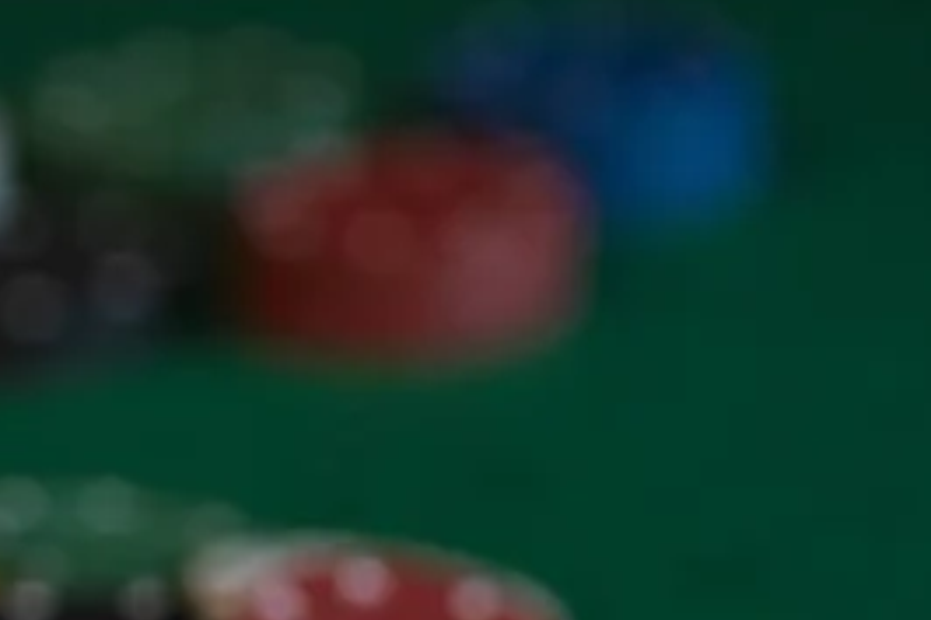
1. Report the depth value at the blue poker chip at (621, 106). Round it. Answer in a sentence.
Its depth is about 61 cm.
2. Tell me the distance from the viewpoint to the red poker chip at (414, 250). Round it. Tell me briefly.
57 cm from the camera.
3. How long is the blue poker chip at (621, 106), measured along its longest visible side? Round it. Tell me briefly.
4 cm, roughly.
